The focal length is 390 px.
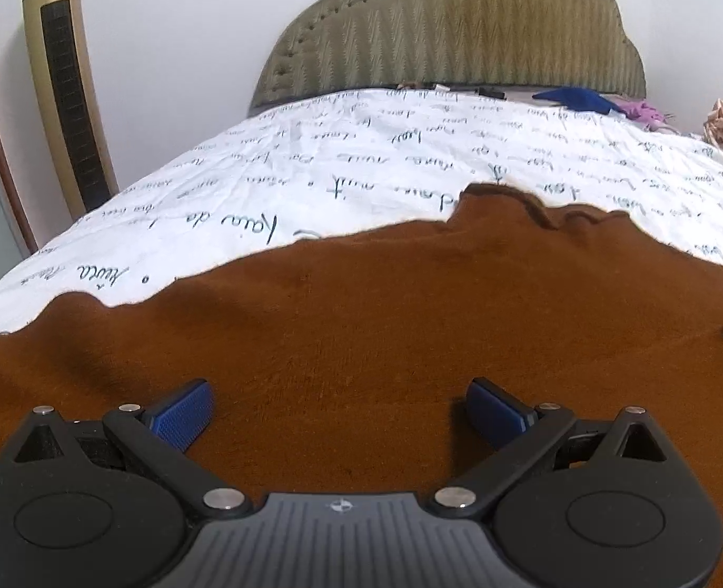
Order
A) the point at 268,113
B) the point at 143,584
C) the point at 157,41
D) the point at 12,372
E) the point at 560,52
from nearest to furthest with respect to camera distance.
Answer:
the point at 143,584 < the point at 12,372 < the point at 268,113 < the point at 157,41 < the point at 560,52

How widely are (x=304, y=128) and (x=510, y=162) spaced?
257 mm

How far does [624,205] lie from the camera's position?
1.083 ft

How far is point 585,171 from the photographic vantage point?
39.6 cm

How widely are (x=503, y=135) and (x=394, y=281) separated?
0.352 metres

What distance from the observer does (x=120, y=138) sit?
2.835 feet

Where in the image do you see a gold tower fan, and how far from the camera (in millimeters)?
(64,75), 546 millimeters

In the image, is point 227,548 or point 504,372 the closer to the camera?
point 227,548

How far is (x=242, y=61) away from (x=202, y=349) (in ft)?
3.334

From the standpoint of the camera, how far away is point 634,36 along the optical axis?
4.678ft

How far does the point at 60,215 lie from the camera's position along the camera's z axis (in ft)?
2.881

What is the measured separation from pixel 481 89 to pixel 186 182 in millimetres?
992

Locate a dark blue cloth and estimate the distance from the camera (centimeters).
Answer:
(575, 98), 96.8 centimeters

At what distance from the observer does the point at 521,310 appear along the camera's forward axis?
203mm

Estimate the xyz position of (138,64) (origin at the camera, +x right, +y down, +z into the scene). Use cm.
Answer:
(-57.1, -59.7, 78.2)

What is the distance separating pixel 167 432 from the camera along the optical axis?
0.100 meters

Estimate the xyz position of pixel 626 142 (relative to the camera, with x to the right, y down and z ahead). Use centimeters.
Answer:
(42.1, -23.4, 48.9)

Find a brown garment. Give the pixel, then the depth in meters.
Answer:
[372,317], 0.196 meters

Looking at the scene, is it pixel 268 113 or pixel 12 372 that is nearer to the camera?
pixel 12 372

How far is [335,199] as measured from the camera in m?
0.306

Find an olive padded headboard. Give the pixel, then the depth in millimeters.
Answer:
(456, 27), 1053 millimeters
